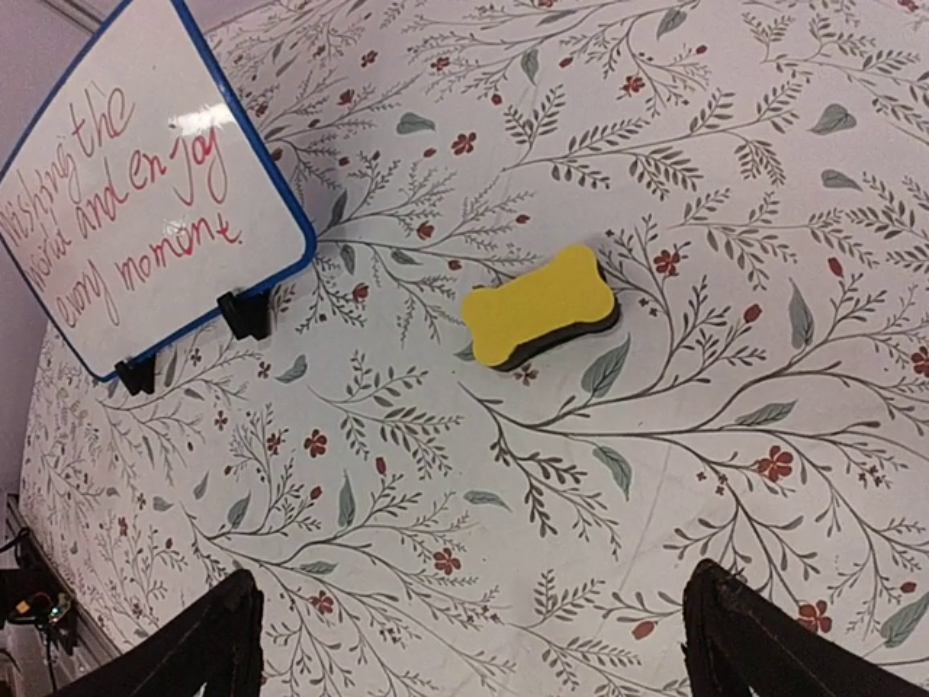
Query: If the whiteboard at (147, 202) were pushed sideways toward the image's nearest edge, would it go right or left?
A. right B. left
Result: B. left
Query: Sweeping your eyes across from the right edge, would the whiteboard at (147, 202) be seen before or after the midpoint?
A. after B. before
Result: A. after
